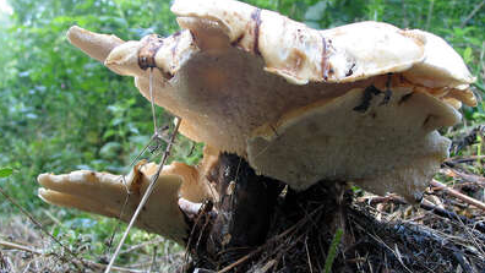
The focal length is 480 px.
> Please estimate the real-world length of the pale cream fungus cap at [297, 93], taking its longest visible dimension.
Approximately 9.1 in.
> Find the depth of the pale cream fungus cap at [297, 93].
Looks like 10.9 in.
